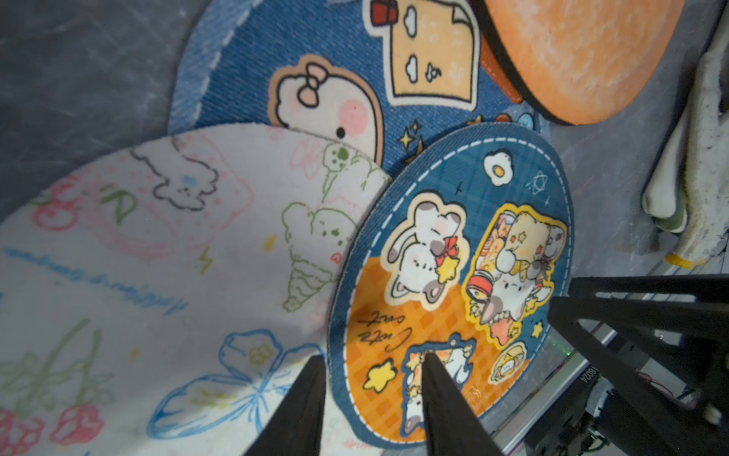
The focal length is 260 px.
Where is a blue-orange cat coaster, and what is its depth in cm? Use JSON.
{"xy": [376, 75], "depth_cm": 9.3}
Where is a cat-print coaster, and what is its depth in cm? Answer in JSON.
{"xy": [173, 258], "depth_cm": 8.0}
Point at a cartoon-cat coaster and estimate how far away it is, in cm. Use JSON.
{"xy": [456, 268], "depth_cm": 12.7}
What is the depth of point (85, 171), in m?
0.068
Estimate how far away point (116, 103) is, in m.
0.068
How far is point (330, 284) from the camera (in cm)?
10.6
